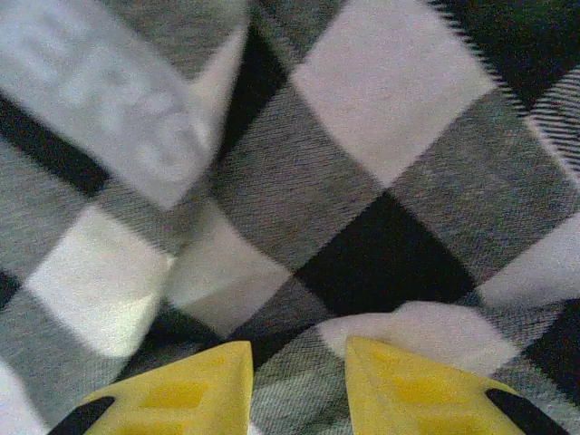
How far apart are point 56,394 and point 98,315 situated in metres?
0.03

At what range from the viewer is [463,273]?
0.10 m

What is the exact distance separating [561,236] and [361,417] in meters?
0.07

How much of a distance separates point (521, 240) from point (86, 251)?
0.11 meters

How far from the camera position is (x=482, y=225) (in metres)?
0.09

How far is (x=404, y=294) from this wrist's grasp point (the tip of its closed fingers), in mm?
34

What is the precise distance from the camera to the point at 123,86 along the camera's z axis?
0.08 metres

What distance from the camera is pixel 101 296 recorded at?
9.2cm

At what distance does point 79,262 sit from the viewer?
0.295 ft

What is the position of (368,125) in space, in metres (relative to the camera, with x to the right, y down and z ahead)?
(0.019, -0.023, 0.088)

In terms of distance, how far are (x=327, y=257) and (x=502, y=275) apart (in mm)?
46

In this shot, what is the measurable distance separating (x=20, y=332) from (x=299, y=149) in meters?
0.09

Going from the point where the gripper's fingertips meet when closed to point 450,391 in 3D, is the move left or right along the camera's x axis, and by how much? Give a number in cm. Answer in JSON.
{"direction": "right", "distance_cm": 2.8}

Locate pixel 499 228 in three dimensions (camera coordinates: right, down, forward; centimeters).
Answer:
(5.3, 0.3, 8.9)

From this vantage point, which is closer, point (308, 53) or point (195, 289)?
point (308, 53)

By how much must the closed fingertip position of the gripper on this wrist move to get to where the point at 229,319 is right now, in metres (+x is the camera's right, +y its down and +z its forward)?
(-0.022, -0.004, 0.020)

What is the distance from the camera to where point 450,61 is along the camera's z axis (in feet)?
0.26

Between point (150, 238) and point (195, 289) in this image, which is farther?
point (195, 289)

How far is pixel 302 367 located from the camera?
89 millimetres

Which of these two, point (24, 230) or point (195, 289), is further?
point (195, 289)

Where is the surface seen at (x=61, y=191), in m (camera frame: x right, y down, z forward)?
(-0.057, -0.007, 0.087)

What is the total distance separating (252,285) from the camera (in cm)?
10.8

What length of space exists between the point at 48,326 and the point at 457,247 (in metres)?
0.11

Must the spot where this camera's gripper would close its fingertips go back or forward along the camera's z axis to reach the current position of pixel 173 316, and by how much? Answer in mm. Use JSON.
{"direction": "forward", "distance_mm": 21}

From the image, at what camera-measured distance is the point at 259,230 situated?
0.10m
